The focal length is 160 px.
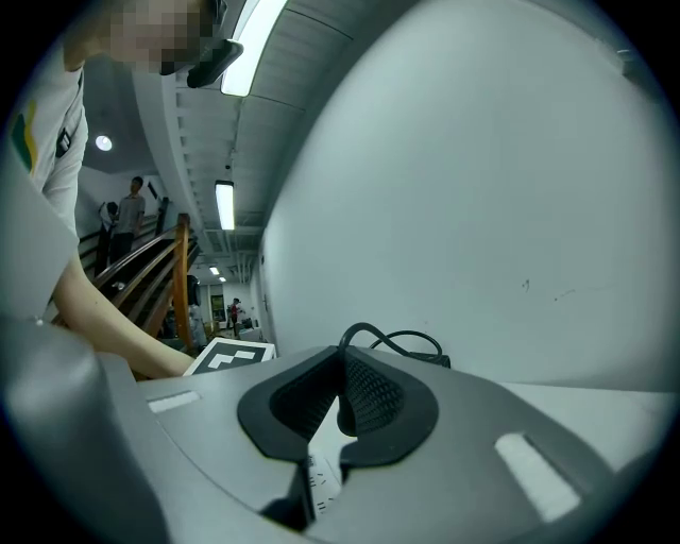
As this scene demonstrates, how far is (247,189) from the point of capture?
202.8 centimetres

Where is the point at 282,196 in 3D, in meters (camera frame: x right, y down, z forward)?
(-0.660, -0.788, 1.602)

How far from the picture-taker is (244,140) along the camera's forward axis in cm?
124.5

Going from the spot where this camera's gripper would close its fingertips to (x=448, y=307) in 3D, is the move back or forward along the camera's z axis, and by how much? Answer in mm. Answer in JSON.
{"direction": "forward", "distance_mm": 239}

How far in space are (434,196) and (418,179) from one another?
7.3 centimetres

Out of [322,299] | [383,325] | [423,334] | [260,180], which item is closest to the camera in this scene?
[423,334]

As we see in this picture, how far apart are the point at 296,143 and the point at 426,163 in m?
1.374

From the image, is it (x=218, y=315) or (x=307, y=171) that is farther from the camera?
(x=218, y=315)

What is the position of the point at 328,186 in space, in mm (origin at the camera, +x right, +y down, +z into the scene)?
(-72, -426, 780)

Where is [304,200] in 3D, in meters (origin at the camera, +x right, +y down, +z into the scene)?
(-0.269, -0.478, 1.062)

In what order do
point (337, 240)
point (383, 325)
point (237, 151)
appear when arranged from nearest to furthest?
point (383, 325) → point (337, 240) → point (237, 151)

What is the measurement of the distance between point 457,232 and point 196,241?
14.446ft

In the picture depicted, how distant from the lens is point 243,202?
2.294m

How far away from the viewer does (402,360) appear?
8.1cm

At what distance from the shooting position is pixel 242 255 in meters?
3.962

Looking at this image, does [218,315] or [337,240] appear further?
[218,315]

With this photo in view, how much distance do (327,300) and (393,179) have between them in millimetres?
642

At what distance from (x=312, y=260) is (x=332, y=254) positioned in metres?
0.237

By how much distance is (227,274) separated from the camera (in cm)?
437.2

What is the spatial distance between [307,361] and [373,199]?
21.75 inches

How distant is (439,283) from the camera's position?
0.365m

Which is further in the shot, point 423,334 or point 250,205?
point 250,205

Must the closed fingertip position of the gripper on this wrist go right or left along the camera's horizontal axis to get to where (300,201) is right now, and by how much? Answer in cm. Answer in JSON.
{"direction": "left", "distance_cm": 31.3}

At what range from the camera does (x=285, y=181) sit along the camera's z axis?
4.946ft

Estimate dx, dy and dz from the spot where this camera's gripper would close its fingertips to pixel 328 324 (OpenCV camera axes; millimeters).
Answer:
(-69, 256, 743)

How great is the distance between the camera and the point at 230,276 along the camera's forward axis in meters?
4.465

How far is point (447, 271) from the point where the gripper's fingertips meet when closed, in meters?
0.356
